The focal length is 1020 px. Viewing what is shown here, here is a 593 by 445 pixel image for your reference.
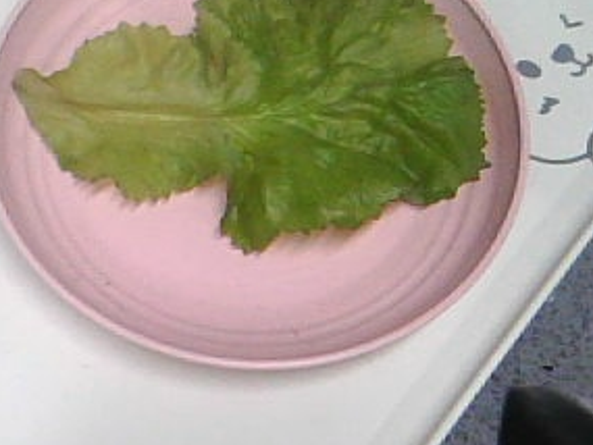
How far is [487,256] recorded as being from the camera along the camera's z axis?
36.9 cm

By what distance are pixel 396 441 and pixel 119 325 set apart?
0.10 m

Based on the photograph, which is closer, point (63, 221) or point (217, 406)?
point (217, 406)

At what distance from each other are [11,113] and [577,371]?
0.760ft

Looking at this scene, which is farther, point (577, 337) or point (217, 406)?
point (577, 337)

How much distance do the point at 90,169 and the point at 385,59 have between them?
12.5 centimetres

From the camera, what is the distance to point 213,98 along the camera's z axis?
0.39 m

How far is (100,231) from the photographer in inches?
14.84

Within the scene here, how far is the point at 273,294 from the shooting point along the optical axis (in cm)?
37.1

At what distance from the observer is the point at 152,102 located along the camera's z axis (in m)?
0.38

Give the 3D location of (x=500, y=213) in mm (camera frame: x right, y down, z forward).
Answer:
(73, -3, 382)

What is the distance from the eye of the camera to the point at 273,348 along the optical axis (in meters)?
0.36

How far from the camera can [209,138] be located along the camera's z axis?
38.2cm

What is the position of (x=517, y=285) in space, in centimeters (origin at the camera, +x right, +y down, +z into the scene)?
(7.9, 2.3, 38.3)

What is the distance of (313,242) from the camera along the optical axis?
0.39 meters

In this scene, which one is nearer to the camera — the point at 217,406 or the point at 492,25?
the point at 217,406

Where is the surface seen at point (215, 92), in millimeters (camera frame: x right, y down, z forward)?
(-31, -49, 388)

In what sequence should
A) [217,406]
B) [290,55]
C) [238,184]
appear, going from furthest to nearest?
[290,55]
[238,184]
[217,406]

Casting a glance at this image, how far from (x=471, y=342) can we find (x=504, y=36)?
5.85 inches

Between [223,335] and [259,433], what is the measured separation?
0.123ft

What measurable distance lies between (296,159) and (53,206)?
0.09 metres

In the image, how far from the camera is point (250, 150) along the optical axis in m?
0.38

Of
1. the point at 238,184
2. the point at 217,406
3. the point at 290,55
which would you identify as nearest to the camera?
the point at 217,406
